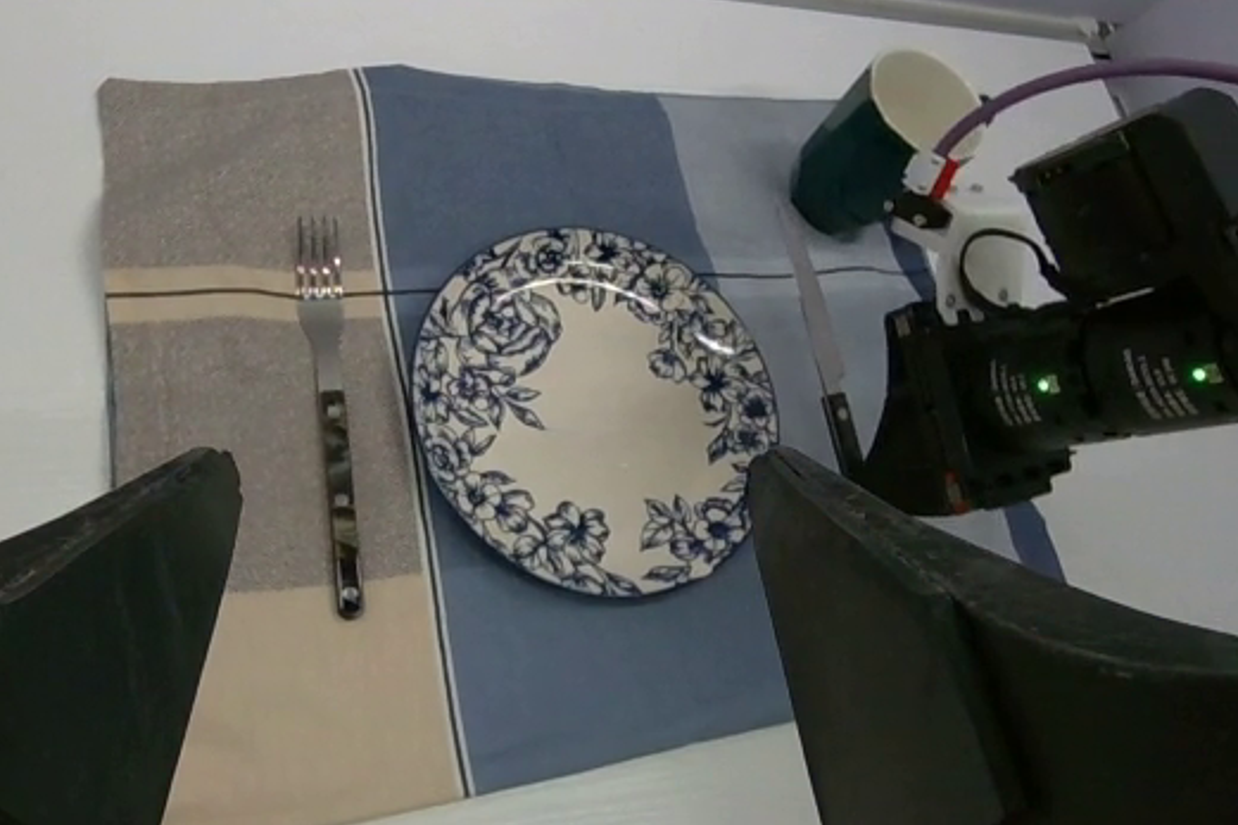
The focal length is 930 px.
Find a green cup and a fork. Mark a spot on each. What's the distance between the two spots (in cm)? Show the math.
Green cup: at (906, 101), depth ≈ 54.7 cm
Fork: at (319, 265), depth ≈ 50.5 cm
Offset across the image ≈ 35.2 cm
Depth offset = 54.7 - 50.5 = 4.2 cm
Distance = sqrt(offset across the image^2 + depth offset^2) = sqrt(35.2^2 + 4.2^2) = 35.4 cm
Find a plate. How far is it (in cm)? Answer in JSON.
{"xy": [595, 402], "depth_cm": 52.2}
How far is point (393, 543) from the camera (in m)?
0.461
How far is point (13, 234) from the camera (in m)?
0.469
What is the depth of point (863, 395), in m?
0.583
